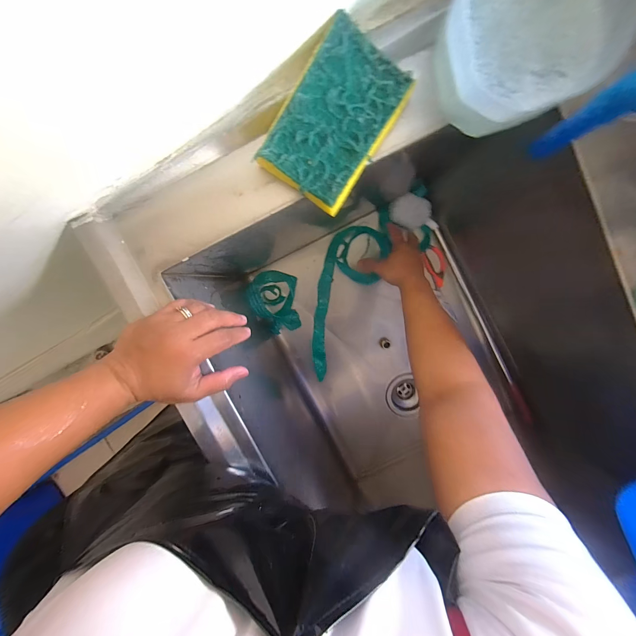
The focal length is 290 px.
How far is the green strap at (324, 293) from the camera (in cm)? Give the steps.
Edges: (375, 229), (318, 381)
Real size ≈ 38.9 cm
Apparent size = √((375 - 318)² + (381 - 229)²) = 162 px
Distance from the camera = focal length · real size / apparent size = 290 · 38.9 / 162 = 69.6 cm
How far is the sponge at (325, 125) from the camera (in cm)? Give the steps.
Edges: (376, 48), (288, 186)
Real size ≈ 15.8 cm
Apparent size = √((376 - 288)² + (186 - 48)²) = 164 px
Distance from the camera = focal length · real size / apparent size = 290 · 15.8 / 164 = 27.9 cm
